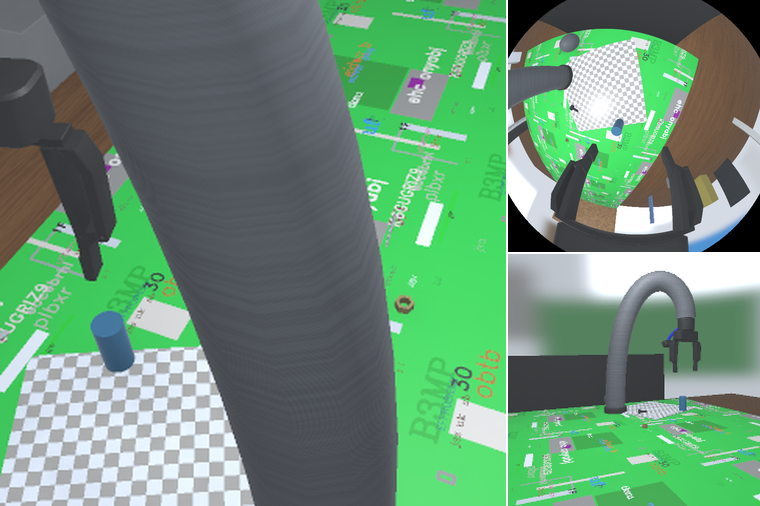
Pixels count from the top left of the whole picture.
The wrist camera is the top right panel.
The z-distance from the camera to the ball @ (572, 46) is 14 centimeters.
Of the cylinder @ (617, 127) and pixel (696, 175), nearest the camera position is the cylinder @ (617, 127).
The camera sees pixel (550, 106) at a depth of 25 centimeters.
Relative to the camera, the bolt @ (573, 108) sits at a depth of 24 centimeters.
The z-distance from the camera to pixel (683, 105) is 25 centimeters.
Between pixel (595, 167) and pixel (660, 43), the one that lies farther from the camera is pixel (595, 167).
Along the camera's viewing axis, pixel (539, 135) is 33 centimeters out.
